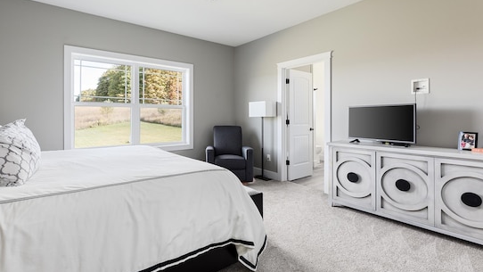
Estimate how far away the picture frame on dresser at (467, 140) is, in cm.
234.3
